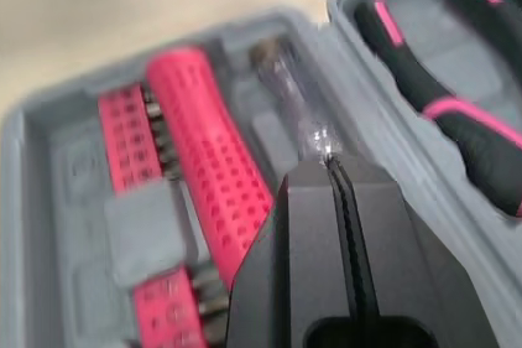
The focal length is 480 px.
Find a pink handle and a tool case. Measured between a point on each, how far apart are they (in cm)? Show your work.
Pink handle: pixel (233, 201), depth ≈ 13.9 cm
Tool case: pixel (82, 239), depth ≈ 15.6 cm
Difference in the image plane ≈ 5.3 cm
Depth difference = 15.6 − 13.9 = 1.7 cm
Straight-line distance = √(difference in the image plane² + depth difference²) = √(5.3² + 1.7²) = 5.6 cm
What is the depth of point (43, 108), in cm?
17.5
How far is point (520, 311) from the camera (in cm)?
12.0
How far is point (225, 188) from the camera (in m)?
0.142
